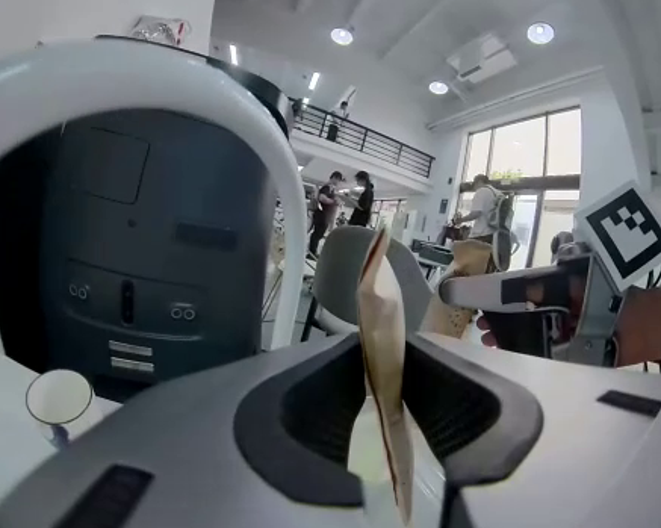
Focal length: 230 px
Camera distance of point [555, 82] in metres? 2.10
Please compute the straight-line distance between point [397, 203] and point [422, 26]. I need it in metres. 4.88
How far is point [531, 61] from point [555, 82] in metres? 0.83
